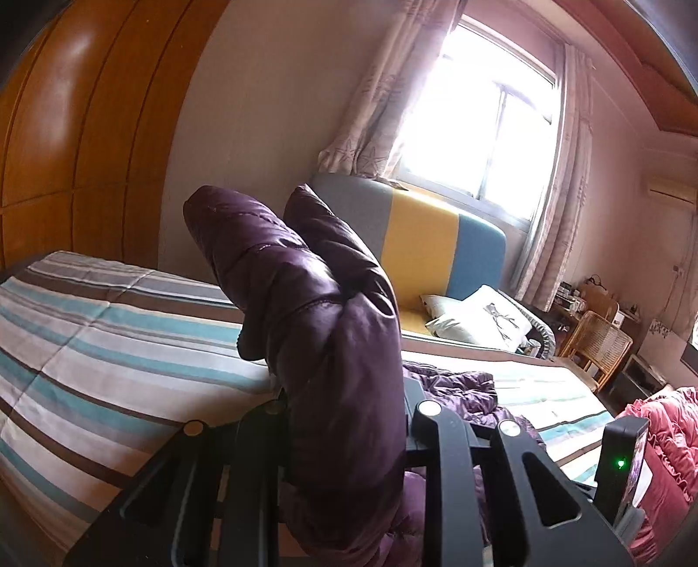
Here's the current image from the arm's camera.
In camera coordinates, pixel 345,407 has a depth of 6.5 cm.
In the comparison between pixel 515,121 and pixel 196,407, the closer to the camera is pixel 196,407.
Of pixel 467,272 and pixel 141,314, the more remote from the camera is pixel 467,272.
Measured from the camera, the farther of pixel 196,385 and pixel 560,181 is pixel 560,181.
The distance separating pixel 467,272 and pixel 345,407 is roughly 143.6 cm.
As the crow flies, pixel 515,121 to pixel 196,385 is 220.3 cm.
